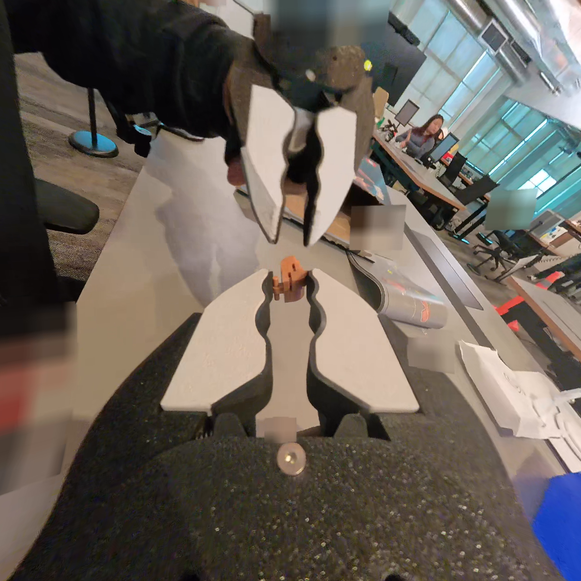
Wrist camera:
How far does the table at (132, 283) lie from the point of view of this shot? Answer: ~21.1 centimetres.
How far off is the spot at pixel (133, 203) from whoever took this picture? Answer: ~26.8 centimetres.
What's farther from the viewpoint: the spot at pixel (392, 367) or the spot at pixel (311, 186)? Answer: The spot at pixel (311, 186).
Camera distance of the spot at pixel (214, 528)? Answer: ~4.1 centimetres.
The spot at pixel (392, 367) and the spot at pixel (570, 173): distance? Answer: ~741.9 centimetres.
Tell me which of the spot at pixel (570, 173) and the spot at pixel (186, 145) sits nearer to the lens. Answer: The spot at pixel (186, 145).
